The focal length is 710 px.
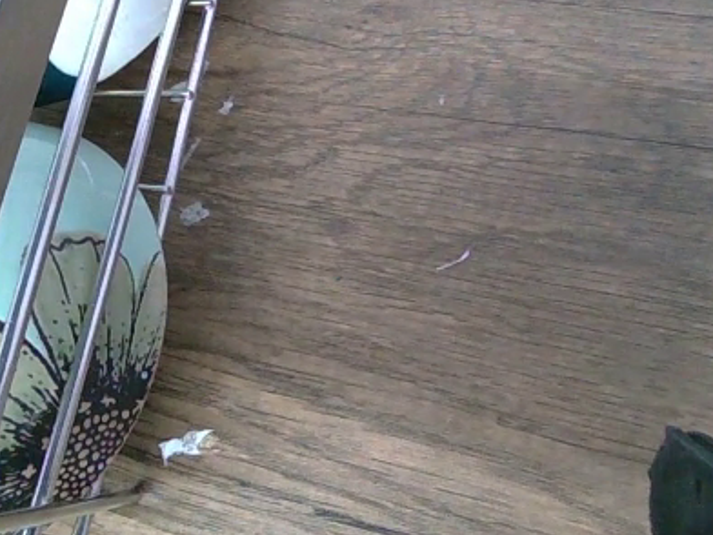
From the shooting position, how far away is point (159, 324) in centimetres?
17.1

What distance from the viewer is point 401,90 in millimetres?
210

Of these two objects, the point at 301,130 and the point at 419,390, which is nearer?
the point at 419,390

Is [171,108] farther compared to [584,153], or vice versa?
[171,108]

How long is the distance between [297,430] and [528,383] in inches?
2.37

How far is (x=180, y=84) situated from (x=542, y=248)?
125 millimetres

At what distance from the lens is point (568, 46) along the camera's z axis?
0.203 meters

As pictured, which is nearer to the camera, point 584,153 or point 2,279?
point 2,279

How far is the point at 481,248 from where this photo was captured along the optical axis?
0.631ft

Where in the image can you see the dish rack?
(0, 110)

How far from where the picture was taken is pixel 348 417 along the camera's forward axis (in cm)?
18.7

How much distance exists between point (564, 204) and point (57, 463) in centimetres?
13.8

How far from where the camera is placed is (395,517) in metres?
0.178

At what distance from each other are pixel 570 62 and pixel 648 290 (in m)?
0.068

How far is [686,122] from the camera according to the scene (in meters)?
0.191

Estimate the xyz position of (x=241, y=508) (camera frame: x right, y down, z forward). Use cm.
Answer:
(-3.0, 6.2, 18.6)

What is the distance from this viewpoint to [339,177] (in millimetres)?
207

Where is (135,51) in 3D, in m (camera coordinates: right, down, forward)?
(-0.064, -0.062, 0.198)
